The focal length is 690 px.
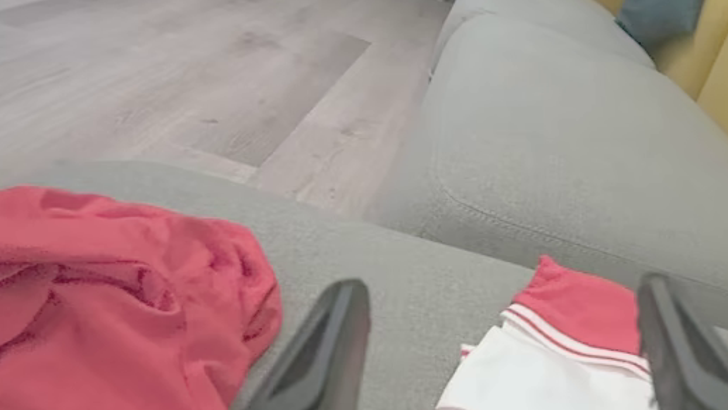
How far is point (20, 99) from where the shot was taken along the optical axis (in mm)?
1371

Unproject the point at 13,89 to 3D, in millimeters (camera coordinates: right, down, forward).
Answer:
(-635, -211, 1407)

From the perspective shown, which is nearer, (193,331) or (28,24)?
(193,331)

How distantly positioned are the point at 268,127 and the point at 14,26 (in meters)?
0.62

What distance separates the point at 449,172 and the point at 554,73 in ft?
1.66

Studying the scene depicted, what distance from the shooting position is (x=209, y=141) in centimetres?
140.5

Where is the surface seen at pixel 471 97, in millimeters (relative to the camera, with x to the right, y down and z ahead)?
(144, -143, 919)

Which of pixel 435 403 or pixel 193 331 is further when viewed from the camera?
pixel 435 403

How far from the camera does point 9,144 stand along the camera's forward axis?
1226mm

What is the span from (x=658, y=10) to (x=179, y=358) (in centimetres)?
186.0

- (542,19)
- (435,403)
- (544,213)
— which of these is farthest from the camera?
(542,19)

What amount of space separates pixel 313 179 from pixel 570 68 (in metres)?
0.53

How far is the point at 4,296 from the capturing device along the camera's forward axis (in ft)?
0.82

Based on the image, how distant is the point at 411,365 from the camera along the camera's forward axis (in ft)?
1.12

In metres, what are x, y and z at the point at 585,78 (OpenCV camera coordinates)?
(0.382, -0.222, 1.161)

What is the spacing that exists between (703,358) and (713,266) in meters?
0.64

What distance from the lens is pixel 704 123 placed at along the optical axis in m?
1.18

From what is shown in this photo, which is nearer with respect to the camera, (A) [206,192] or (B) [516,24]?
(A) [206,192]

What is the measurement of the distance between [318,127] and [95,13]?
0.71 metres

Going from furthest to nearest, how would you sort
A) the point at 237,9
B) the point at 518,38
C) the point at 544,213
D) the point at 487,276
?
1. the point at 237,9
2. the point at 518,38
3. the point at 544,213
4. the point at 487,276

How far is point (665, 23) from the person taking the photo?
1.77m

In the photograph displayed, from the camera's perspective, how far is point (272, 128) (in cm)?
153.6

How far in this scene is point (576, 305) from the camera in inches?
15.49
